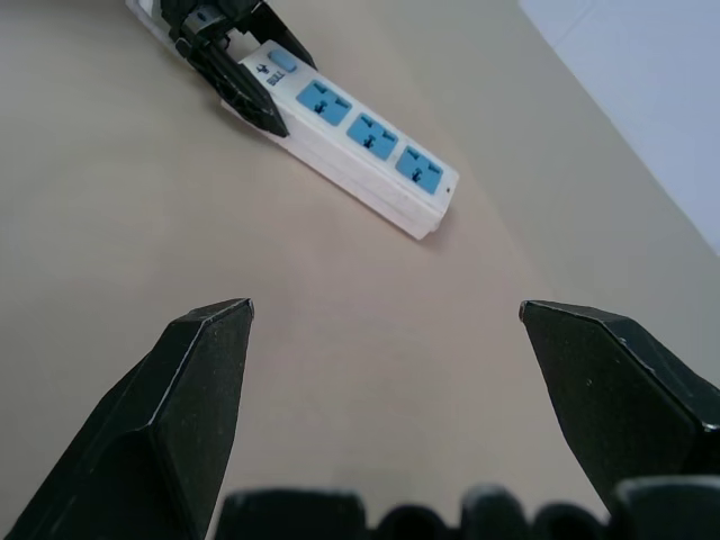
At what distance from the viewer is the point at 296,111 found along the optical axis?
0.964ft

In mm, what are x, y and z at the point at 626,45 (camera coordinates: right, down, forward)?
(346, -284, 557)

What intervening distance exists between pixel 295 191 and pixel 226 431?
0.243m

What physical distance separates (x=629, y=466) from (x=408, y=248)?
0.269 metres

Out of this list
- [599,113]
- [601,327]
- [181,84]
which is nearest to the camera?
[601,327]

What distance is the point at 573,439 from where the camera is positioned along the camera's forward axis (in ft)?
0.275

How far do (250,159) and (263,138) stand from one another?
0.023 metres

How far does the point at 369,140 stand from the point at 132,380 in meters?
0.274

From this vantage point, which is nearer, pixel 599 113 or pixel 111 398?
pixel 111 398

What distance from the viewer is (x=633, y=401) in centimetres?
6.6

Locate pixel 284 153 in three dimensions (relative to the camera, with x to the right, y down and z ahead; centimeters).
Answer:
(-5.1, -8.4, 32.3)

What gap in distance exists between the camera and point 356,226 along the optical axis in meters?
0.321

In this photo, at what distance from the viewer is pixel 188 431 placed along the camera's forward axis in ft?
0.217

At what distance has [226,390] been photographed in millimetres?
86

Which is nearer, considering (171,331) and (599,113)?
(171,331)

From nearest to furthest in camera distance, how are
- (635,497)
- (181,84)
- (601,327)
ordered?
(635,497), (601,327), (181,84)

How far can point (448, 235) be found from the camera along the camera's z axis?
355mm

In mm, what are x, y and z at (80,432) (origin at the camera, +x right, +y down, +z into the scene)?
(-36, 22, 58)

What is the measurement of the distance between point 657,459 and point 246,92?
277 millimetres

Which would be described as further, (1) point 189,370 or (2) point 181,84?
(2) point 181,84

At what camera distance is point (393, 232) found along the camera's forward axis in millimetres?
334

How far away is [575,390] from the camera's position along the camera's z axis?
0.268 feet

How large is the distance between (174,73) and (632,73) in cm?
55.9
